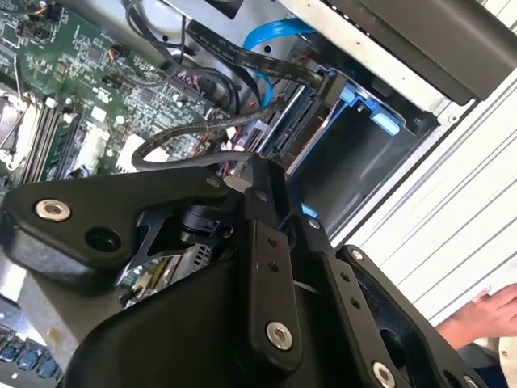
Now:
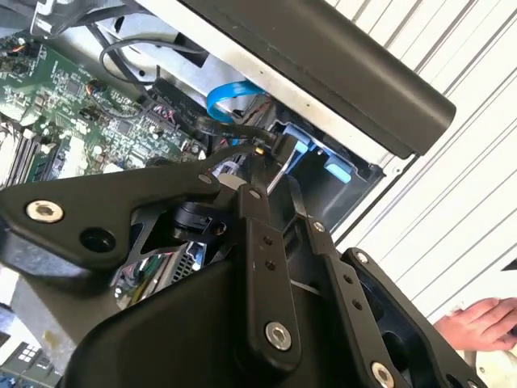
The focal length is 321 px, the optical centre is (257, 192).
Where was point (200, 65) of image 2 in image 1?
[232, 17]
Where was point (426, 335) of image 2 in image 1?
on the gripper
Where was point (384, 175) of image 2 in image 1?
[439, 124]
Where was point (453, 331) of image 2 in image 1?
[478, 317]
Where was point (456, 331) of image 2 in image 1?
[481, 318]
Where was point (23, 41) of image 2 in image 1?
[44, 4]
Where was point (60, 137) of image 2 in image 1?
[82, 106]
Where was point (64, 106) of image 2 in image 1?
[86, 73]
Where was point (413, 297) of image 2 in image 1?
[442, 277]
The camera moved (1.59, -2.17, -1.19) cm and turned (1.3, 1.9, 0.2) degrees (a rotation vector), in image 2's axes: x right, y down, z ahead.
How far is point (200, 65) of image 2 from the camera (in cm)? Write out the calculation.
In image 1: (232, 17)
Lens distortion: small
Corrected for the turn = (232, 17) rotated by (-1.3, -1.9, -0.2) degrees = (221, 26)
Parallax in y = 26 - 65 = -39 px
Pixels from centre = 26 - 192 = -166 px
Depth = (focal length * move down - pixels from centre * move ahead) / parallax = (321 * (-2.17) - (-166) * (-1.19)) / (-39) = (-696.57 - 197.54) / (-39) = -894.11 / (-39) = 22.9 cm
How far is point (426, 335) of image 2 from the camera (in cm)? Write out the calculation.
In image 1: it moves with the camera, so can't triangulate
Depth ~ 8.9 cm
